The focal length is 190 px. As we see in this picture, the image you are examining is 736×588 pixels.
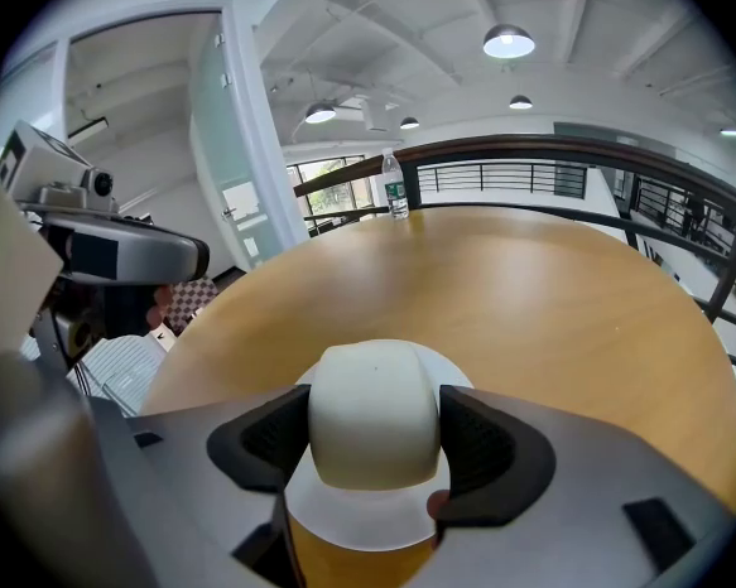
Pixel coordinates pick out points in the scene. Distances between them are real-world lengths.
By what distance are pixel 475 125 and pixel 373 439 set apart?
7.219 metres

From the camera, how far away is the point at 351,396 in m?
0.071

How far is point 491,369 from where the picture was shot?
0.134m

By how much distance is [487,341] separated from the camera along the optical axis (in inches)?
6.17

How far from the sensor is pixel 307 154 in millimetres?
4107

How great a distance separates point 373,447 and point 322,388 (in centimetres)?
3.2

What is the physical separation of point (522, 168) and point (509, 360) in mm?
6758

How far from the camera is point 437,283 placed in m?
0.254

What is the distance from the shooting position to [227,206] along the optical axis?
1460 mm

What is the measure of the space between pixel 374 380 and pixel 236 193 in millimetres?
1694

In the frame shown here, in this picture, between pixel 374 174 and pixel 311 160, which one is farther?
pixel 311 160

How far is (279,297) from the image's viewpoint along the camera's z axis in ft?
1.099

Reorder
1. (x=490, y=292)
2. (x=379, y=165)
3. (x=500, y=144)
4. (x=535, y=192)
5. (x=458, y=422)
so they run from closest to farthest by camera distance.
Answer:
(x=458, y=422)
(x=490, y=292)
(x=500, y=144)
(x=379, y=165)
(x=535, y=192)

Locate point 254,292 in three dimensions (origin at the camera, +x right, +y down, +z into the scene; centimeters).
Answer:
(-25.3, -0.4, 39.0)

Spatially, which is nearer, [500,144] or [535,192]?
[500,144]

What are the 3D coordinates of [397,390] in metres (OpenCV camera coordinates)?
(0.012, 0.039, 0.072)

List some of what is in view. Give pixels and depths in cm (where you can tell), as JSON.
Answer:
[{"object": "saucer", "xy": [360, 514]}, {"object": "cup", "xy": [373, 396], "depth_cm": 7.0}]

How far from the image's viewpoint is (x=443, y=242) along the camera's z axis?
0.367 meters
